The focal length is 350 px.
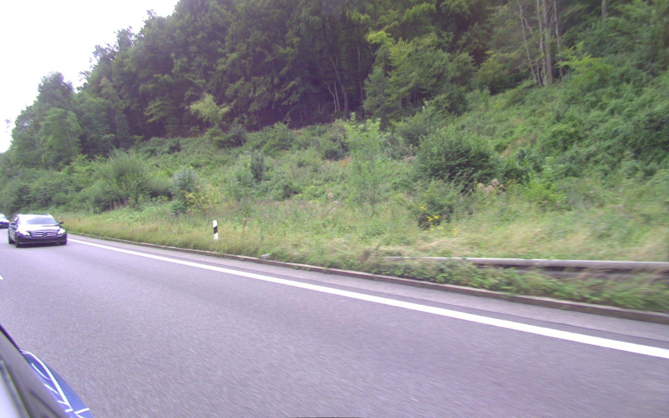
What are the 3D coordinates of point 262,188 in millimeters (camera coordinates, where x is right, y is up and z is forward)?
(-7719, 2162, 39967)

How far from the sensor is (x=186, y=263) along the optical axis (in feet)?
33.5

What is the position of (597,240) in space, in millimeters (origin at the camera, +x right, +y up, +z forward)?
(5018, -585, 6503)

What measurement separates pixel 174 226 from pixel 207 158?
4332 centimetres

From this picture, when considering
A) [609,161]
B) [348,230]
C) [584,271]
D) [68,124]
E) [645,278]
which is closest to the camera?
[645,278]

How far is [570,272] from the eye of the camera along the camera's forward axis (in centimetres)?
543

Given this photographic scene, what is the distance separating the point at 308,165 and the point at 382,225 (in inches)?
1190

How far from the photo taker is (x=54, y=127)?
62.1 meters

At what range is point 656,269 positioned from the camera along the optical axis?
15.5ft

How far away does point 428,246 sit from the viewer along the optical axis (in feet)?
25.6

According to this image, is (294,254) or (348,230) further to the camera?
(348,230)

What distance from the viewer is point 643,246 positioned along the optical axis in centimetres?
616

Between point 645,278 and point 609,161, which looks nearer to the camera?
point 645,278

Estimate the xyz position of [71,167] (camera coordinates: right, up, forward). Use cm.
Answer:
(-4324, 653, 5842)

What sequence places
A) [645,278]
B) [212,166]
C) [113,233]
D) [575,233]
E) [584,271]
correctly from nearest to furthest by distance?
[645,278] → [584,271] → [575,233] → [113,233] → [212,166]

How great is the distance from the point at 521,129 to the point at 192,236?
3093 centimetres

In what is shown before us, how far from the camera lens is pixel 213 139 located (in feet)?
209

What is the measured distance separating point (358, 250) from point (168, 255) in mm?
7431

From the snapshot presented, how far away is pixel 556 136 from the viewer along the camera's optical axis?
27184 mm

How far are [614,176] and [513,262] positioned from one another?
20.8 m

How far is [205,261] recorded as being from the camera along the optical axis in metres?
10.4

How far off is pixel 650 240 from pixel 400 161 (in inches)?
1096

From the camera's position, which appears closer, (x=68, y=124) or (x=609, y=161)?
(x=609, y=161)
